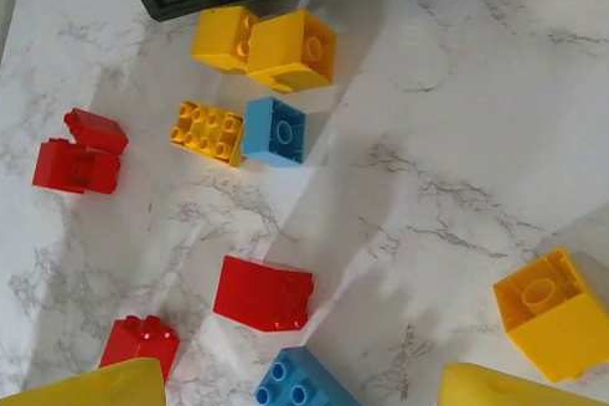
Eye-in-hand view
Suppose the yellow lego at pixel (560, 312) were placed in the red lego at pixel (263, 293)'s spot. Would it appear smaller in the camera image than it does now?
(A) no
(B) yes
B
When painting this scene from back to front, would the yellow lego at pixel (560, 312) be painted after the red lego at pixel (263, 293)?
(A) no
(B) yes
B
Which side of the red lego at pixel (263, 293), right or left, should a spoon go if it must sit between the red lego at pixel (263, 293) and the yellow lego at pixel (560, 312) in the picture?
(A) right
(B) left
A
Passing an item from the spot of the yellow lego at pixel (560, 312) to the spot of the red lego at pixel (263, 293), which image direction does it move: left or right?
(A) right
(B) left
B
